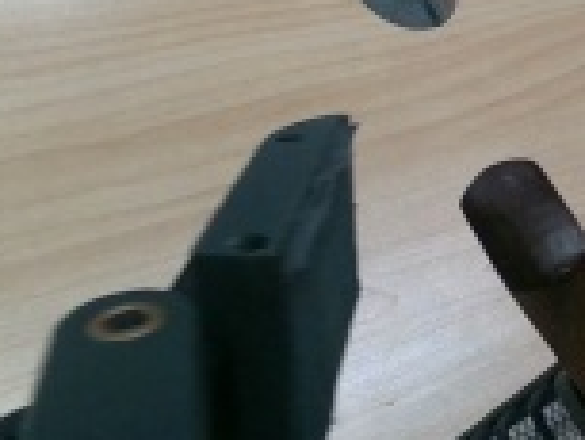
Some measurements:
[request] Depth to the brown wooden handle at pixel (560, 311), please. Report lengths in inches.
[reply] Approximately 3.6 in
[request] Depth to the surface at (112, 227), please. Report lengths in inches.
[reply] Approximately 11.4 in
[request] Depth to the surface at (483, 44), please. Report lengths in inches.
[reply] Approximately 14.3 in
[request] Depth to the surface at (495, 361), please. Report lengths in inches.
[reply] Approximately 11.4 in
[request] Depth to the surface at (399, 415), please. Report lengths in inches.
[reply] Approximately 10.8 in
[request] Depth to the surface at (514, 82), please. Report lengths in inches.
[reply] Approximately 14.0 in
